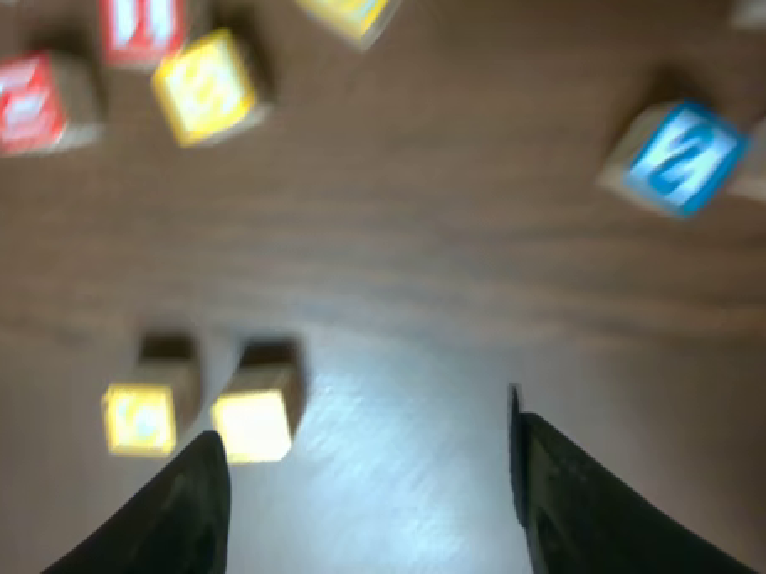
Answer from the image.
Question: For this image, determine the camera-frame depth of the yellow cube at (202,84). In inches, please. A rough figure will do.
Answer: 8 inches

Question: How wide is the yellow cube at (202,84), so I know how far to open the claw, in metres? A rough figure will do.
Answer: 0.04 metres

